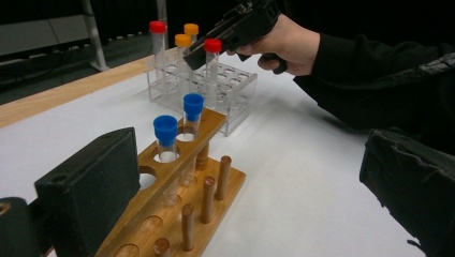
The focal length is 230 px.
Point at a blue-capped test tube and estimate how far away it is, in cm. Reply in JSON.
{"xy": [164, 122], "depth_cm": 16.4}
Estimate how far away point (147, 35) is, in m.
2.411
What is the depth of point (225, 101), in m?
0.314
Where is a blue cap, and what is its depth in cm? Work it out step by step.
Pixel: (193, 99)
Edge pixels: (193, 93), (193, 121)
Size in pixels = 121 - 93 = 28 px
True size ≈ 2.3 cm
Distance from the camera = focal length * true size / size in pixels = 230 * 2.3 / 28 = 18.9 cm
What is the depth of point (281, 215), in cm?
24.9
